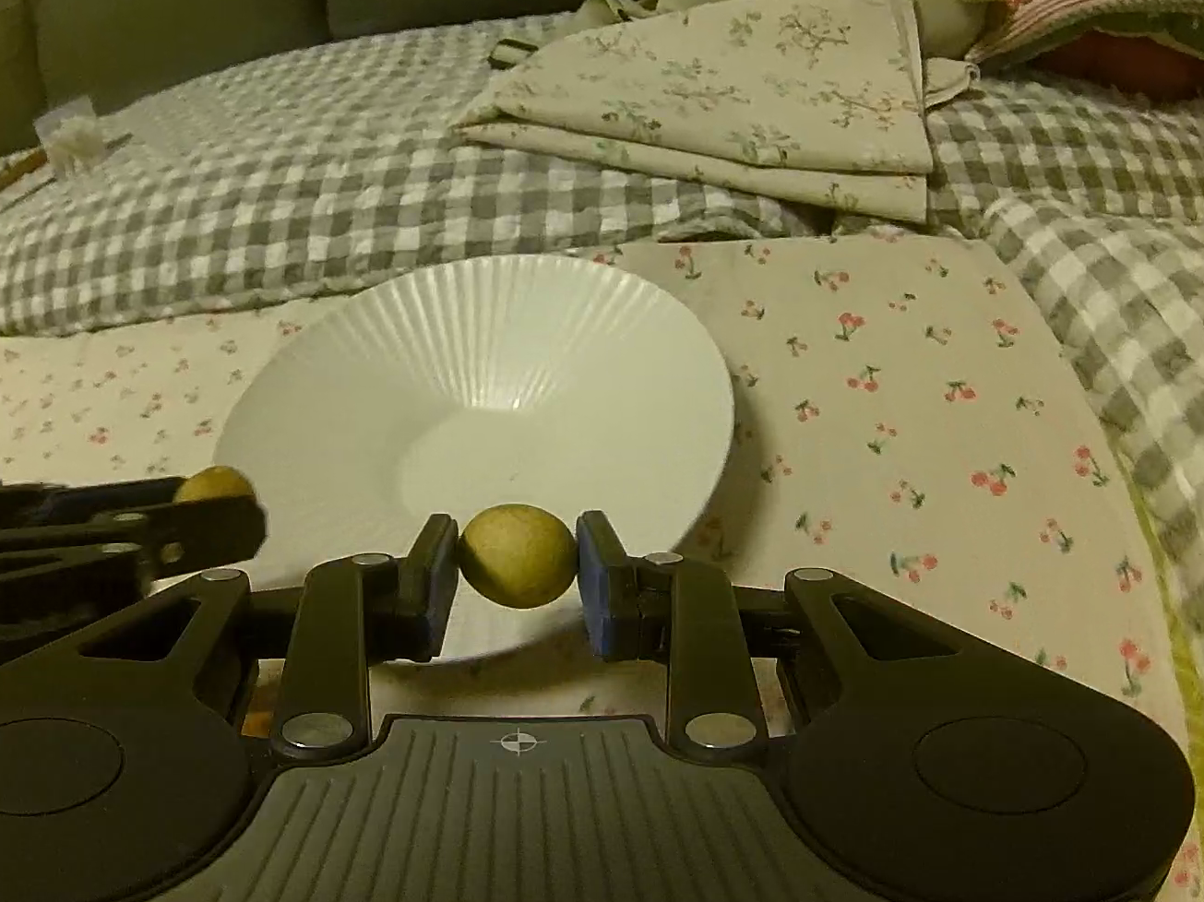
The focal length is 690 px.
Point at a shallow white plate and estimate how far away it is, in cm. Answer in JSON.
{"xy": [563, 385], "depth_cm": 30.8}
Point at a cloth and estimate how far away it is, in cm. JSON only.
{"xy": [916, 432], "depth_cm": 24.6}
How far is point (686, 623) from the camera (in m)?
0.079
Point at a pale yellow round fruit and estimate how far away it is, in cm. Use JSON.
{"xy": [517, 552], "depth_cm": 12.5}
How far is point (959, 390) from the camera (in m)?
0.248
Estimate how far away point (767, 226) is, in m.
0.359
